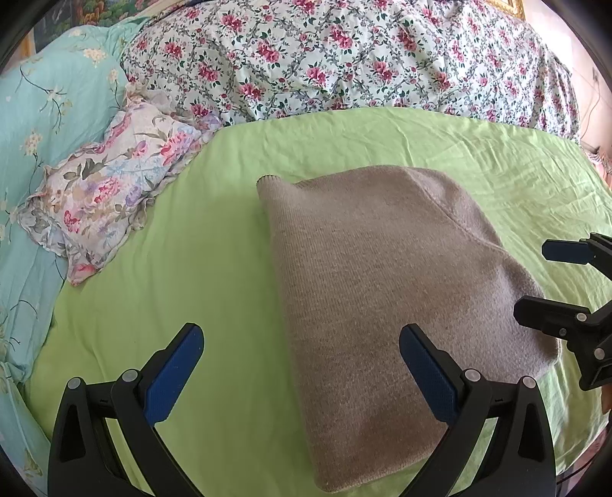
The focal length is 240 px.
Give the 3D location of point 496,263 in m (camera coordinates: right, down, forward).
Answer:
(0.168, 0.006, 0.151)

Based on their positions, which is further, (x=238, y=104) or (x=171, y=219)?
(x=238, y=104)

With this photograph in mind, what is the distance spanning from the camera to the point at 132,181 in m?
0.33

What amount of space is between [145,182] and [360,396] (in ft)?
1.47

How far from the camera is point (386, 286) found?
6.07 inches

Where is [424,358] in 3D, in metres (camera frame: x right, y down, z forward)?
(0.050, 0.042, 0.081)

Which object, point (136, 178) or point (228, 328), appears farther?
point (136, 178)

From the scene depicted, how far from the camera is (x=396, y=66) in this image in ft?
1.13

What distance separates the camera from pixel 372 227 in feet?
0.63

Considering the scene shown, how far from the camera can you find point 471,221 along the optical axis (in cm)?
19.3

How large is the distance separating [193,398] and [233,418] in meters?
0.04

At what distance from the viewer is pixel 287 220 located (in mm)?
203

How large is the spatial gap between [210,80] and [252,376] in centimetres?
54.1

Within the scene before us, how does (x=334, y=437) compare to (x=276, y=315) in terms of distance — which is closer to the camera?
(x=334, y=437)

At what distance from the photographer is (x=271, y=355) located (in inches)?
7.44

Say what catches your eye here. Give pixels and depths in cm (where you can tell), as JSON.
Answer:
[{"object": "rose-patterned quilt", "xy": [344, 57], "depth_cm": 34.1}, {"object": "green sheet", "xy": [191, 268], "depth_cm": 26.7}, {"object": "taupe knitted sweater", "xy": [383, 291], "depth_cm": 15.3}, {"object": "turquoise flowered cover", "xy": [46, 107]}, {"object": "flowered pillow", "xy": [107, 195], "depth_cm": 29.1}]

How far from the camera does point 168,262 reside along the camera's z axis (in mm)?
279

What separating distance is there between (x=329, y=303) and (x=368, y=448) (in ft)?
0.34
